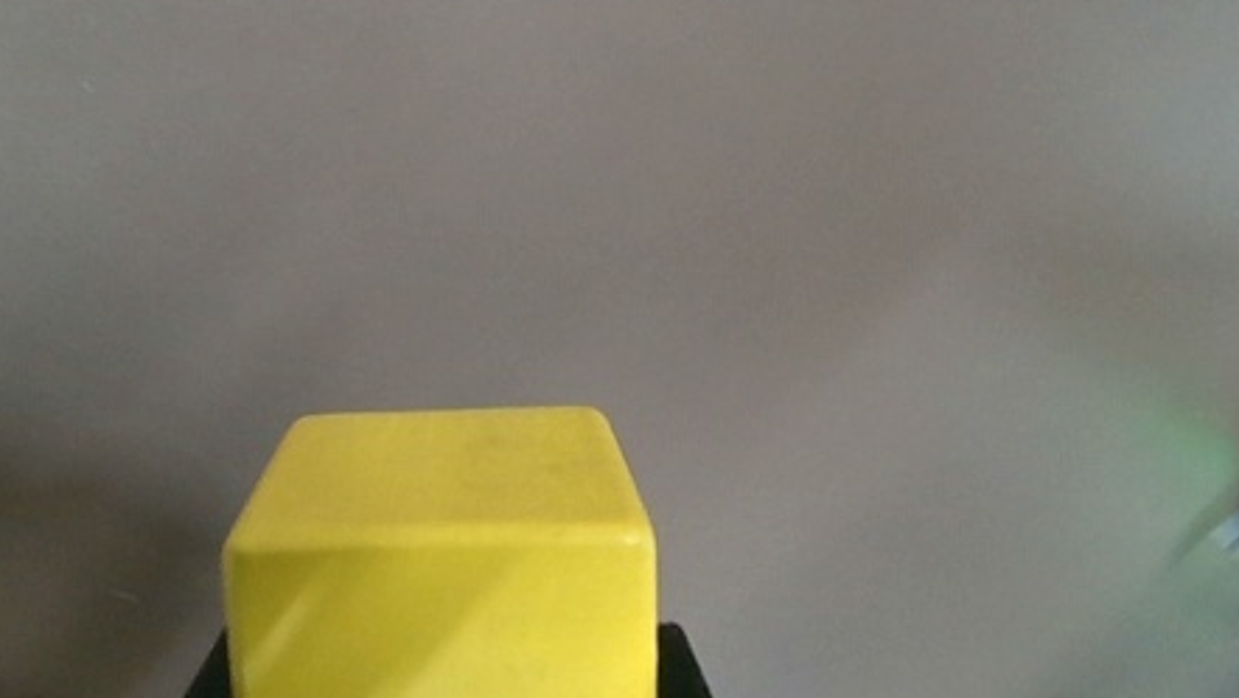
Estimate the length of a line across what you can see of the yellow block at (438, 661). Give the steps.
True size ≈ 5.1 cm
Endpoints: (231, 673), (657, 650)
Size in pixels = √((657 − 231)² + (673 − 650)²) = 427 px
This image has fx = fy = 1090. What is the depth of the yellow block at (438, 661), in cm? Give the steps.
Distance from the camera = focal length × true size ÷ size in pixels = 1090 × 5.1 ÷ 427 = 13.0 cm
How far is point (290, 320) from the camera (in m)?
0.411
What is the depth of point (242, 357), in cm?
41.2
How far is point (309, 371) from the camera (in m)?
0.422
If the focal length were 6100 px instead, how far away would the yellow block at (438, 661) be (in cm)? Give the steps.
Distance from the camera = focal length × true size ÷ size in pixels = 6100 × 5.1 ÷ 427 = 72.9 cm
